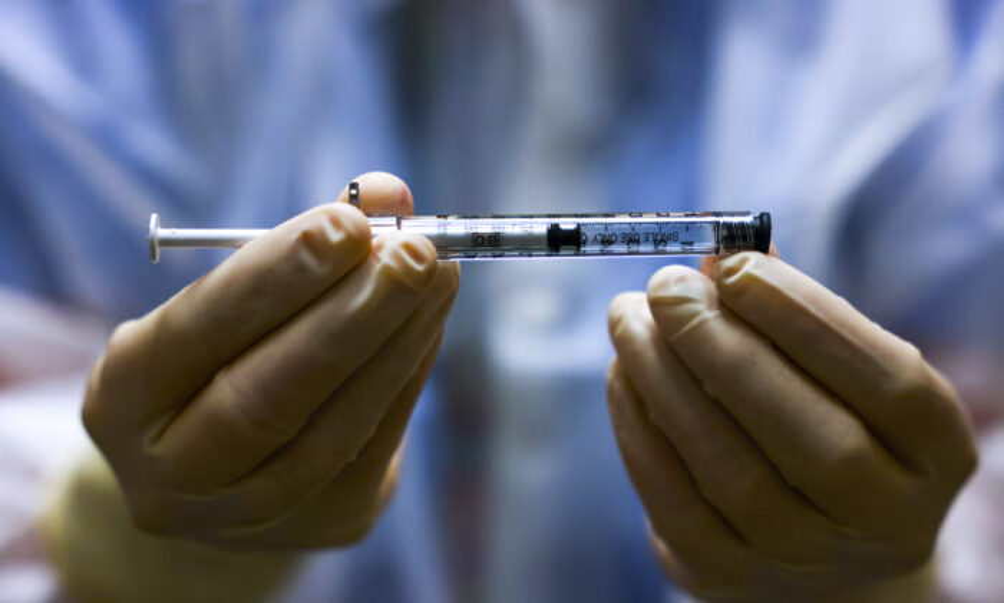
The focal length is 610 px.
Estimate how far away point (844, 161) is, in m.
0.159
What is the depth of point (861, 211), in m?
0.158
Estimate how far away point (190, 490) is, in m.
0.125
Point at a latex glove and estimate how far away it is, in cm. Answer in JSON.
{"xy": [276, 381], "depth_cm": 10.9}
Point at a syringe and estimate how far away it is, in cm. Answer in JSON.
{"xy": [531, 233], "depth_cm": 12.1}
